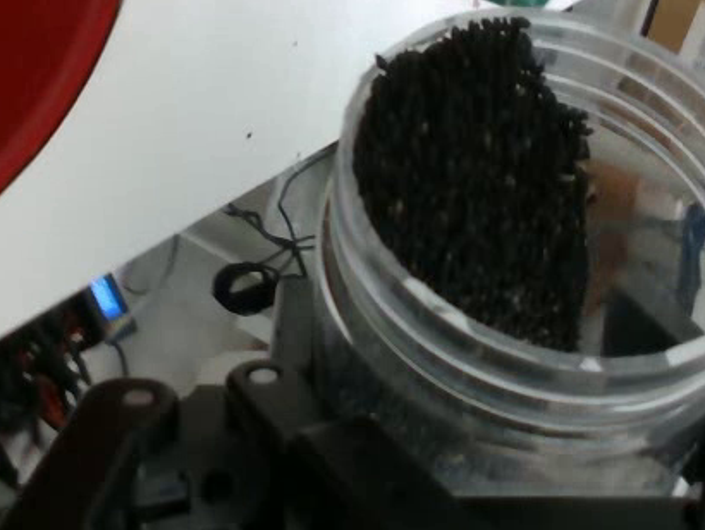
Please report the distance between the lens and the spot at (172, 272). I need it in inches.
Approximately 52.8 in
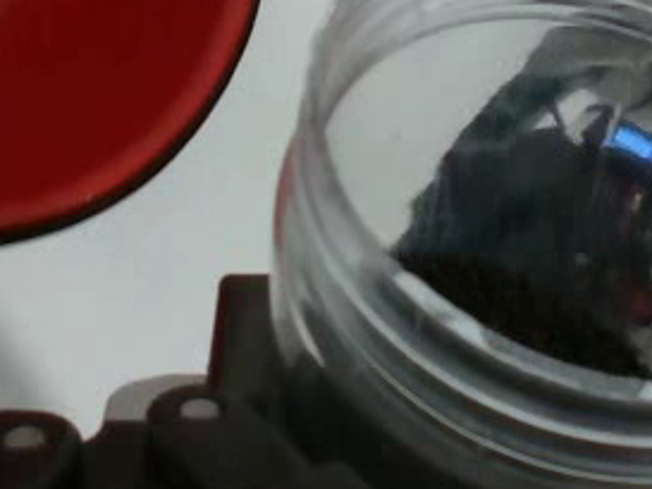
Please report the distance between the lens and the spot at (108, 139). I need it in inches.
Approximately 11.6 in
